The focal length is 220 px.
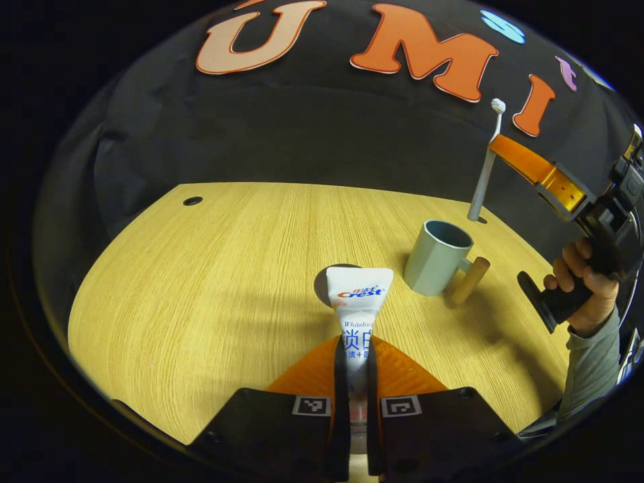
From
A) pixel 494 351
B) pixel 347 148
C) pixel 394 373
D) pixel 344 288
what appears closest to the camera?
pixel 394 373

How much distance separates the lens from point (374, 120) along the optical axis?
546 millimetres

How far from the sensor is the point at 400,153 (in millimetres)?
626

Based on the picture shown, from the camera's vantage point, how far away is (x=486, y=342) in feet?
0.758

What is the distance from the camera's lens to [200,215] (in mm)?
515

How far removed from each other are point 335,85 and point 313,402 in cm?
70.7

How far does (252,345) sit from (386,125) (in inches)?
28.08

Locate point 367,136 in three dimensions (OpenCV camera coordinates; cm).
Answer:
(13.4, -38.4, 59.2)

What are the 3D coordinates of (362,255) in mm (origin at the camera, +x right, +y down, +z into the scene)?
(81, 33, 420)

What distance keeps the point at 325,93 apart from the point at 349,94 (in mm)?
69

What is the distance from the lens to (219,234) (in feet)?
1.470

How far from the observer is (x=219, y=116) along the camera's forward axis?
1.689ft

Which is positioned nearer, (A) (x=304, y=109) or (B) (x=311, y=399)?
(B) (x=311, y=399)

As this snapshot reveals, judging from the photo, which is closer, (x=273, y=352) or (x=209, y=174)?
(x=273, y=352)

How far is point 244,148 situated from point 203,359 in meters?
0.674

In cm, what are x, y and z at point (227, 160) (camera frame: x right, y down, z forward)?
(-34.4, -31.9, 64.9)

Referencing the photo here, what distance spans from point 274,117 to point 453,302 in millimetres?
721

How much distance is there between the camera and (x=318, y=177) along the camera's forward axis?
2.330 ft

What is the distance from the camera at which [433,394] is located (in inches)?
2.18

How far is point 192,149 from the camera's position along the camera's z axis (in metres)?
0.598

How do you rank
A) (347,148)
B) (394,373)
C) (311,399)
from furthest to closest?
(347,148), (394,373), (311,399)

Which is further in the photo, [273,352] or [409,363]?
[273,352]

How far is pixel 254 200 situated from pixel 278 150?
0.206 meters
